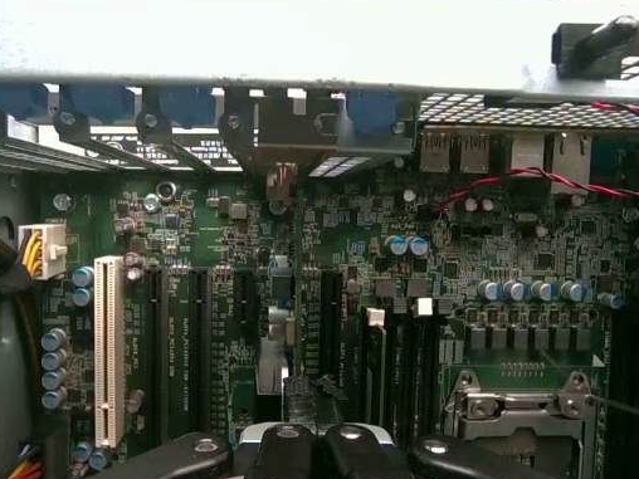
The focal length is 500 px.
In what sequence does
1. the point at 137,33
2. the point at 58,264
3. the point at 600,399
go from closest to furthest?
the point at 137,33
the point at 58,264
the point at 600,399

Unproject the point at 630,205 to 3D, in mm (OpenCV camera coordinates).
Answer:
(151, -17, 249)

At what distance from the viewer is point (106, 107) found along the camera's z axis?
108 millimetres

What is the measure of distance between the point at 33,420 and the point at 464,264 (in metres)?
0.217

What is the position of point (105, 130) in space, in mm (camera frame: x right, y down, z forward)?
(-54, -27, 120)

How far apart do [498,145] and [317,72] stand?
166 mm

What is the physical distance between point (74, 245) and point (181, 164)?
6.8 centimetres

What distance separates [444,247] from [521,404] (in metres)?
0.085

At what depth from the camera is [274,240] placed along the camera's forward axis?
232 millimetres

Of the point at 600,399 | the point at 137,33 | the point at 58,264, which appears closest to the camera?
the point at 137,33

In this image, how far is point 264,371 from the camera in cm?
16.9

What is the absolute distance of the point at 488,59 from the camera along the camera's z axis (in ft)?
0.277

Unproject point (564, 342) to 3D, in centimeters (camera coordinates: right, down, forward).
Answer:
(11.8, 5.0, 24.6)

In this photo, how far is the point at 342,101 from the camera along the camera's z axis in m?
0.118

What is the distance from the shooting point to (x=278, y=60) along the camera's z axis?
0.265 feet

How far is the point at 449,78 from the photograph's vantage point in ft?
0.275

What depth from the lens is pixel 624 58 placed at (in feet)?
0.288

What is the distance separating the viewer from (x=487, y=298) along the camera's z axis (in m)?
0.240

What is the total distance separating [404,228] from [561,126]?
7.8 centimetres

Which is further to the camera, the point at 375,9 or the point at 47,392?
the point at 47,392

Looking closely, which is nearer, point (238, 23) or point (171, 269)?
point (238, 23)

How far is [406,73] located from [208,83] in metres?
0.033
